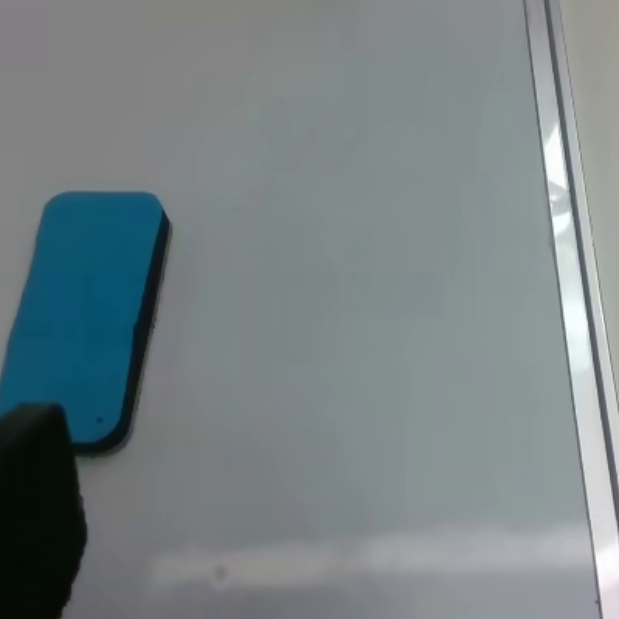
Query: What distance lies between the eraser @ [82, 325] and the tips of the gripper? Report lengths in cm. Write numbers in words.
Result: Twenty-nine centimetres.
